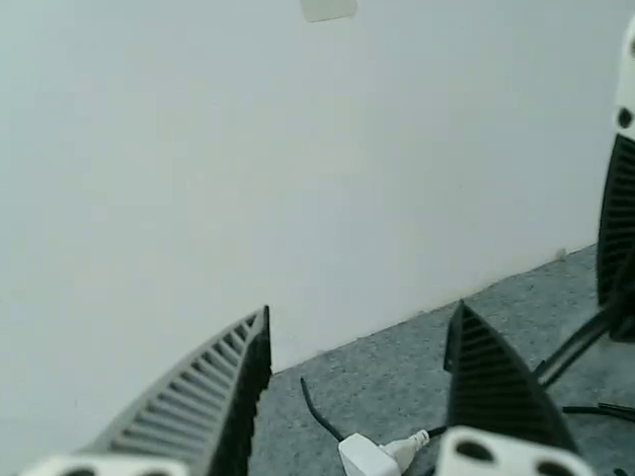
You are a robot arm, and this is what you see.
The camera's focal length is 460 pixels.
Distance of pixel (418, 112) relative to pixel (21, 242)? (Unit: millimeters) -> 395
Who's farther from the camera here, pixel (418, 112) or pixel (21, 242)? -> pixel (418, 112)
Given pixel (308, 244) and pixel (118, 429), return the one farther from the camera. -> pixel (308, 244)
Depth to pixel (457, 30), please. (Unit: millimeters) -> 467
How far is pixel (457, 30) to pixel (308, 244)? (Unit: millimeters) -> 265
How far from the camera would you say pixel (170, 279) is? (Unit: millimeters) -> 441
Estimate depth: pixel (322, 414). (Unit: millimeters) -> 392
